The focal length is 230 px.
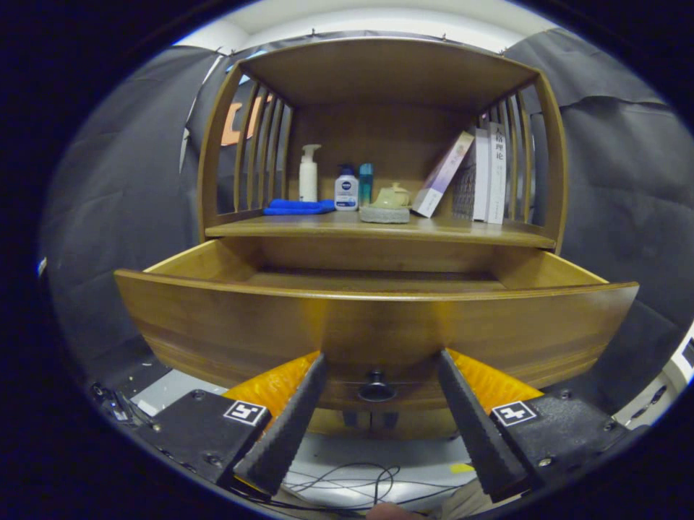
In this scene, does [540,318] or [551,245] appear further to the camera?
[551,245]

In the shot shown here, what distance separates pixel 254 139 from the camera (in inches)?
15.69

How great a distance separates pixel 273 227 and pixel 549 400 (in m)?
0.332

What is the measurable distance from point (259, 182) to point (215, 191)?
17.0 cm

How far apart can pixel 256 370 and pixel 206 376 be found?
0.269 ft

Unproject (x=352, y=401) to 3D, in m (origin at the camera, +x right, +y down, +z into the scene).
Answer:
(-0.001, 0.133, 0.157)

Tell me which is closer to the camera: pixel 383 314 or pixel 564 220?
pixel 383 314

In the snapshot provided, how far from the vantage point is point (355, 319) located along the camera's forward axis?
13.2 centimetres

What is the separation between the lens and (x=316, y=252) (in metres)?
0.459

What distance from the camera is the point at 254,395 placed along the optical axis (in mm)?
87

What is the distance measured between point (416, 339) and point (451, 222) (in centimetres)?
32.7

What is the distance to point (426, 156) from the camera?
1.789 feet

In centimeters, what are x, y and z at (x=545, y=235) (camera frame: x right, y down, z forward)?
(30.7, -4.7, 26.5)

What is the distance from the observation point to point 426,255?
434 mm

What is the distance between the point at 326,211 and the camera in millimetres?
520

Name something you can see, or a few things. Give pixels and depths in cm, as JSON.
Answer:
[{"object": "small white-and-blue bottle", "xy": [346, 189], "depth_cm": 57.0}, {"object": "folded blue cloth", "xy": [298, 207], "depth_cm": 49.4}, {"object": "countertop", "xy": [377, 227], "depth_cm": 29.2}, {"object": "white pump bottle", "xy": [309, 173], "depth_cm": 52.9}]

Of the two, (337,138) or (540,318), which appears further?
(337,138)

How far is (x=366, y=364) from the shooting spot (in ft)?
0.467
